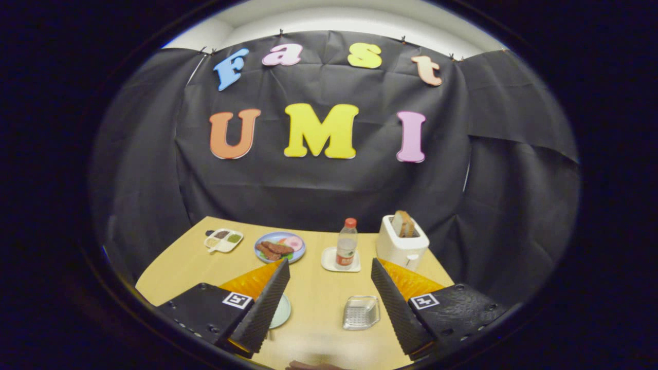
Input: what is distance of the spot at pixel (x=385, y=229) to the camera
Output: 20.9 inches.
Input: what is distance of the spot at pixel (x=234, y=94) to the camera
Output: 25.4 inches.
Input: what is distance of the spot at pixel (x=375, y=221) to the camera
Output: 34.0 inches.
Input: what is distance of the spot at pixel (x=345, y=75) to the camera
Output: 25.5 inches.
Input: what is distance of the spot at pixel (x=317, y=222) to the camera
Output: 33.8 inches.
Input: what is distance of the spot at pixel (x=271, y=160) to the camera
Output: 30.3 inches.
